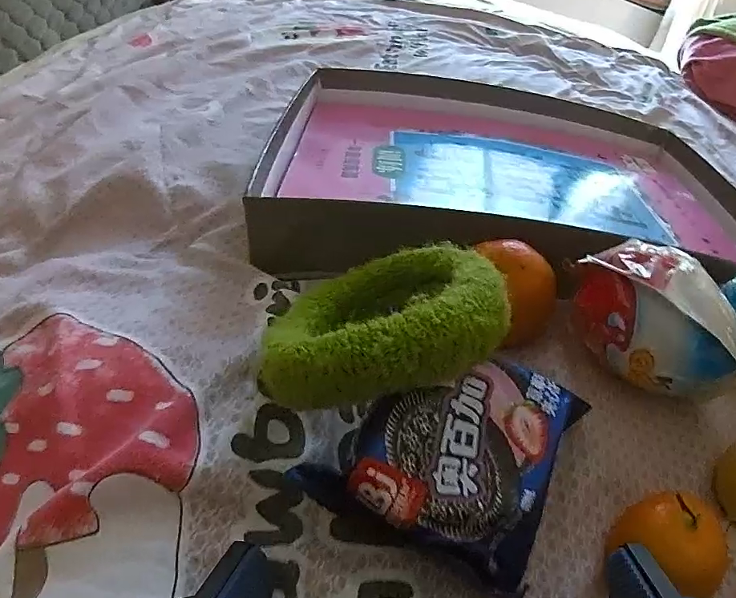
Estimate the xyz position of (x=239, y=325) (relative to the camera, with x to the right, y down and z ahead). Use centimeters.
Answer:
(-4.6, 0.8, 17.3)

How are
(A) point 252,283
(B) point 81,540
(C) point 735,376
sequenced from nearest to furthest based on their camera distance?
(B) point 81,540
(C) point 735,376
(A) point 252,283

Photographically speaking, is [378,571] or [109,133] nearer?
[378,571]

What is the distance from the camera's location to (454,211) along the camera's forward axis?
18.4cm

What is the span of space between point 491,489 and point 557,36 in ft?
3.032

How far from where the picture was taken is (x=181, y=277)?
195 millimetres

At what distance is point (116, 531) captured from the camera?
108mm

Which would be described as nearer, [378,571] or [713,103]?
[378,571]

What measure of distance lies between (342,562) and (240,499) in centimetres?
3.3

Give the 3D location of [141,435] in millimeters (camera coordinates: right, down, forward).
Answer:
(-64, 34, 125)

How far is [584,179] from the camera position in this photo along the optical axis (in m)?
0.305

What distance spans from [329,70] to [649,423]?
33.2 cm

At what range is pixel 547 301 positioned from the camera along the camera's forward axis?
17.1cm

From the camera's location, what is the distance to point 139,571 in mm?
102

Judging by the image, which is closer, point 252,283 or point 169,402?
point 169,402

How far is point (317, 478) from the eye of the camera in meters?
0.117

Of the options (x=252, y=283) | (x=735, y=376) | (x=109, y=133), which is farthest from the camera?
(x=109, y=133)

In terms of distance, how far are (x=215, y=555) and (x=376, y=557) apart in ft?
0.141

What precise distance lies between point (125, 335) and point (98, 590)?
85 millimetres

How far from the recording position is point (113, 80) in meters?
0.398

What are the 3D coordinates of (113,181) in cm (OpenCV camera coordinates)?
(-14.0, -7.1, 24.4)

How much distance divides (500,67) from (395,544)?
1.845 ft

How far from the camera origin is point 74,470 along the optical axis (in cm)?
11.7
